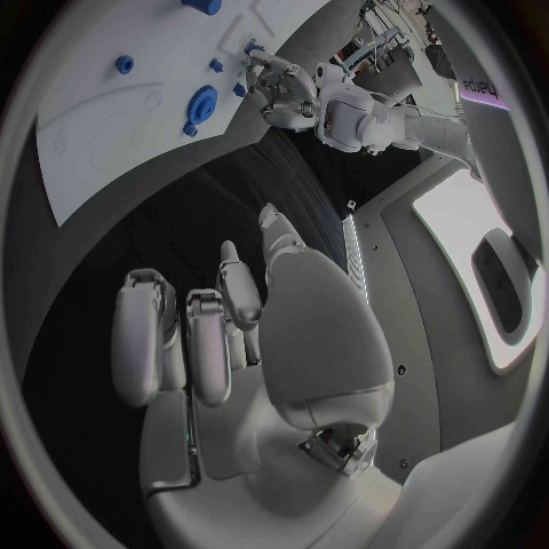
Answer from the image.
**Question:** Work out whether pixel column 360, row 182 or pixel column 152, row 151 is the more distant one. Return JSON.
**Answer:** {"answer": "pixel column 360, row 182"}

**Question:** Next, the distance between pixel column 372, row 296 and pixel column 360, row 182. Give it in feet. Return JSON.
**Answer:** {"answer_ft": 6.4}

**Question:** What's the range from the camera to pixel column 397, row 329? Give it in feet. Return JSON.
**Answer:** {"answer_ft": 4.0}

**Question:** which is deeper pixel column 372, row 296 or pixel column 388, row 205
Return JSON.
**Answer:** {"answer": "pixel column 388, row 205"}

